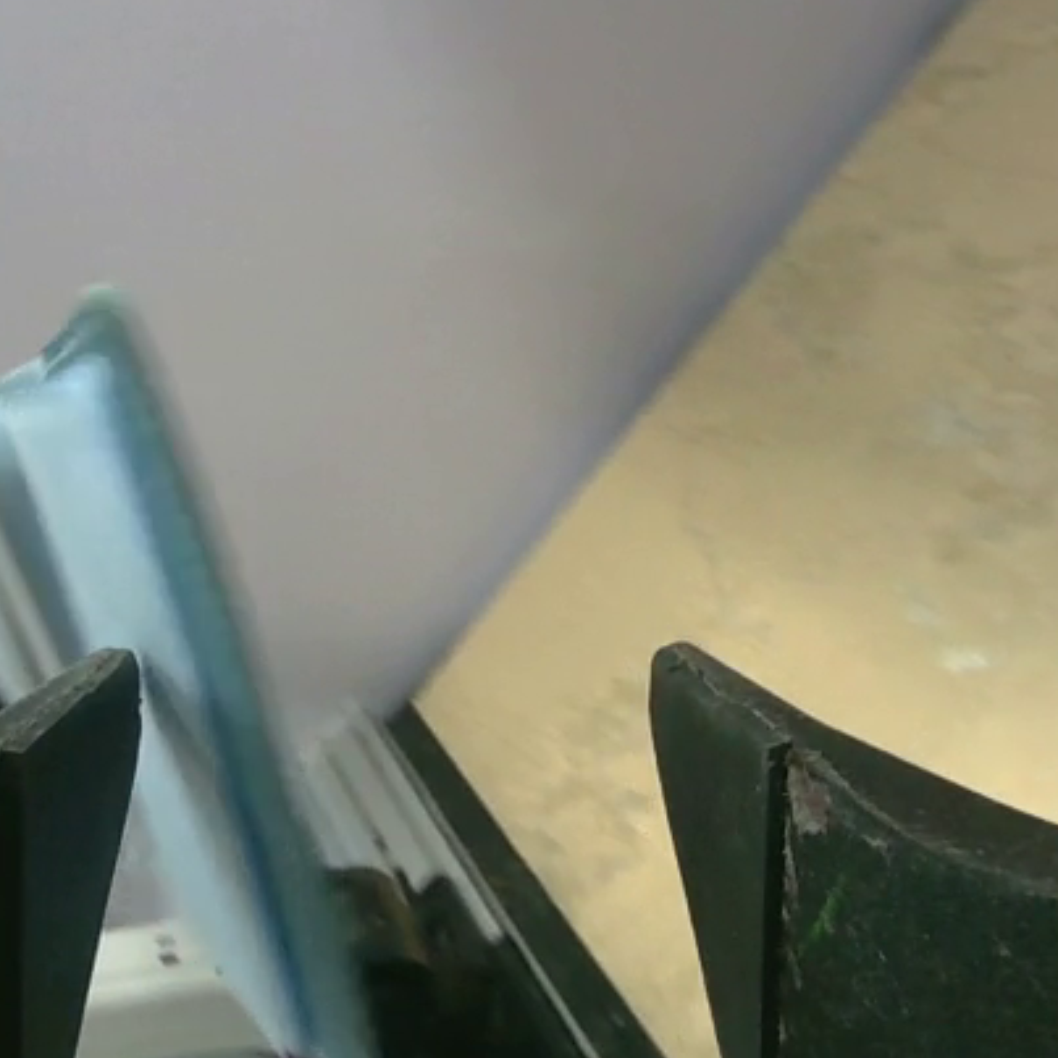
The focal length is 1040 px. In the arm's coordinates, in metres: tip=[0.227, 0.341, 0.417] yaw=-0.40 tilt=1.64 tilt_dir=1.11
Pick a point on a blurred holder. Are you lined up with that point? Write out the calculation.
Blurred holder: at (174, 620)
Where the gripper would land if it went straight down: (392, 664)
Error right in the picture ≈ -0.008 m
Error up in the picture ≈ -0.007 m, after correcting for the viewing angle (in raw pixels, the point is above the landing spot)
Picture right, in the arm's axes = (cos(yaw), sin(yaw)) = (cos(-0.40), sin(-0.40)) = (0.921, -0.389)
Picture up, in the arm's axes = (-sin(yaw), cos(yaw)) = (0.389, 0.921)
Move = error right × picture right + error up × picture up = -0.008 × (0.921, -0.389) + (-0.007) × (0.389, 0.921) = (-0.010, -0.003) m
New position = tip + move = (0.227, 0.341) + (-0.010, -0.003) = (0.217, 0.338) m
Distance to move = √((-0.010)² + (-0.003)²) = 0.010 m
Lined up (within 0.02 m)? 0.010 < 0.02, so yes
